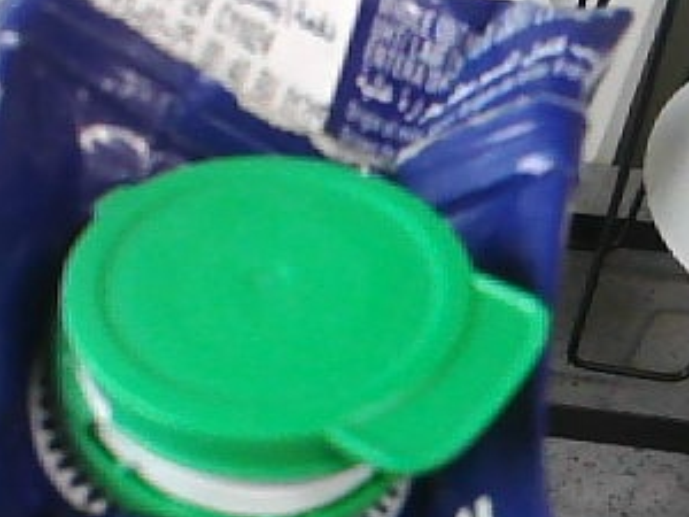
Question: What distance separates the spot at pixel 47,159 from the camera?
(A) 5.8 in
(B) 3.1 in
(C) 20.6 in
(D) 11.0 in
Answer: (B) 3.1 in

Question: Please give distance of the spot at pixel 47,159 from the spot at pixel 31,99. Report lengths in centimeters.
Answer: 0.4 cm.

